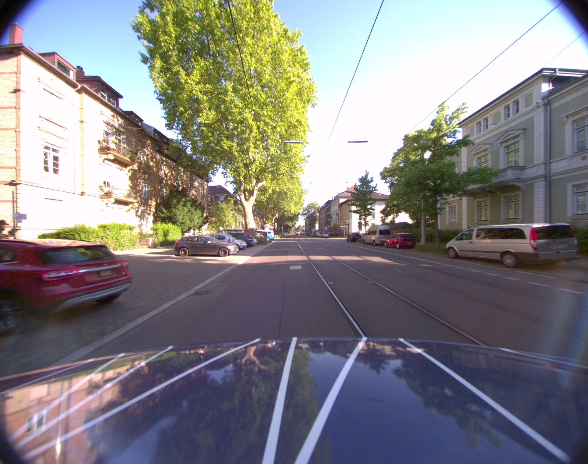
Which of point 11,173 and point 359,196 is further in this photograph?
point 359,196

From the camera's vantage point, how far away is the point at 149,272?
9116 millimetres

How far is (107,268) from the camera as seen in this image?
4.22 meters

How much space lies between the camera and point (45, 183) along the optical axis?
46.5 feet

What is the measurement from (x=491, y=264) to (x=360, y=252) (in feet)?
25.0

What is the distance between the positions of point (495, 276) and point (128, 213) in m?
27.7

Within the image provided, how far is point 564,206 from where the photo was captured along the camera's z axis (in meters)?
12.5

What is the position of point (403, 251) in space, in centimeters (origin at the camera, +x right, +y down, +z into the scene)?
(936, 148, 1790)

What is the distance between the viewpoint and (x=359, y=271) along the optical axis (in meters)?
8.57

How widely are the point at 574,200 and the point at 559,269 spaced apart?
7365 millimetres

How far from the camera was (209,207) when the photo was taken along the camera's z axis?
42.8 m

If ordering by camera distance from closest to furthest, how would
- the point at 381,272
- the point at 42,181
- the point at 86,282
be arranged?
the point at 86,282
the point at 381,272
the point at 42,181

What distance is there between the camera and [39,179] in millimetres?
13779

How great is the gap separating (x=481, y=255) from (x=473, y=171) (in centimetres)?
802

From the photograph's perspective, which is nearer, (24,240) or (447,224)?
(24,240)

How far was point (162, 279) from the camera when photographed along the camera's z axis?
7.88 m

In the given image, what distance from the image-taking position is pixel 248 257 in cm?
1462

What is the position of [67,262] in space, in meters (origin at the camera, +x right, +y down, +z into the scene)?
(-4.11, 0.50, 3.72)

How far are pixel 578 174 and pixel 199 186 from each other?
142ft

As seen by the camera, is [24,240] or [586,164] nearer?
[586,164]

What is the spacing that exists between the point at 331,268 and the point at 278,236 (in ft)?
162

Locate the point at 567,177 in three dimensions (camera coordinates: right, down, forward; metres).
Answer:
(16.23, -3.37, 12.32)

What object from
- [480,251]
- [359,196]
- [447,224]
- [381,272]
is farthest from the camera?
[359,196]
